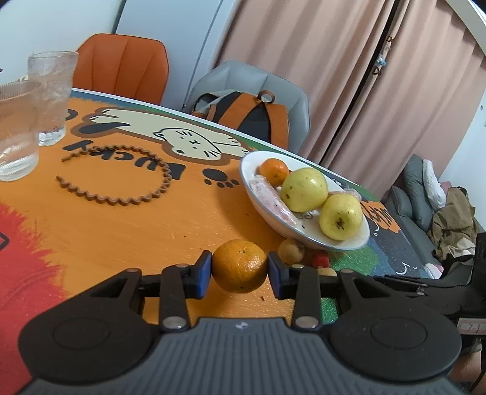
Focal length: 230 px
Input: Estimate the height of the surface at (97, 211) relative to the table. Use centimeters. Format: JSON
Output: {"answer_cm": 0.0}
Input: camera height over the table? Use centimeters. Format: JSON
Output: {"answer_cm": 15.9}
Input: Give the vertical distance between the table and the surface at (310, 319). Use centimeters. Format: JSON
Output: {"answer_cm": 10.6}
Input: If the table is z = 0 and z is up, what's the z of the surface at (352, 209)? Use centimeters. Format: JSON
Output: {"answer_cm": 6.2}
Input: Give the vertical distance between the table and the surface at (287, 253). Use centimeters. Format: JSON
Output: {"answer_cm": 1.7}
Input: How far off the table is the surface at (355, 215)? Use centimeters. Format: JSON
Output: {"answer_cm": 5.9}
